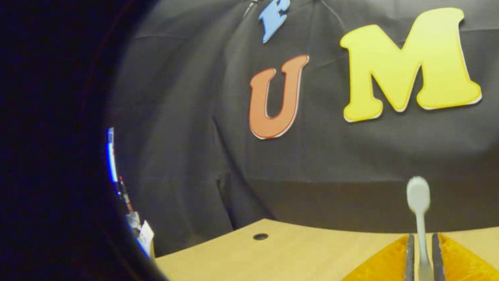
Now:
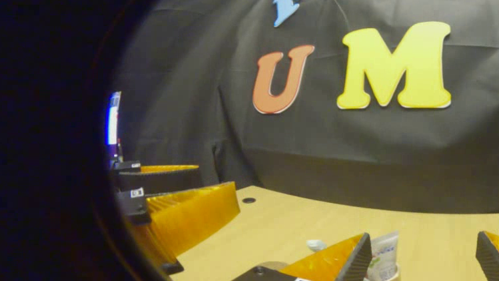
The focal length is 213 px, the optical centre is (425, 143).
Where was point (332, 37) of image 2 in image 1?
[328, 42]
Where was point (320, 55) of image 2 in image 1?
[317, 64]
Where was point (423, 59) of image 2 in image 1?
[439, 50]
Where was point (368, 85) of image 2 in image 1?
[378, 89]
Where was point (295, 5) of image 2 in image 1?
[282, 16]
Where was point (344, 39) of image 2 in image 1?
[342, 41]
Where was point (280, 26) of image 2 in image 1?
[269, 41]
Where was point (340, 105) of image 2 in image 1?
[348, 117]
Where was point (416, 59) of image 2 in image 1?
[430, 51]
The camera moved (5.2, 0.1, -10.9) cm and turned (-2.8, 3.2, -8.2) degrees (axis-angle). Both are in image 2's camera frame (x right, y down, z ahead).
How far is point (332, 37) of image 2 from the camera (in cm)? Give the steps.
In image 1: (328, 42)
Lens distortion: too large to triangulate
Depth by eye ≈ 63.9 cm
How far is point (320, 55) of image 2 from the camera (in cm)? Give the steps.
In image 1: (317, 64)
Lens distortion: too large to triangulate
Depth by eye ≈ 63.9 cm
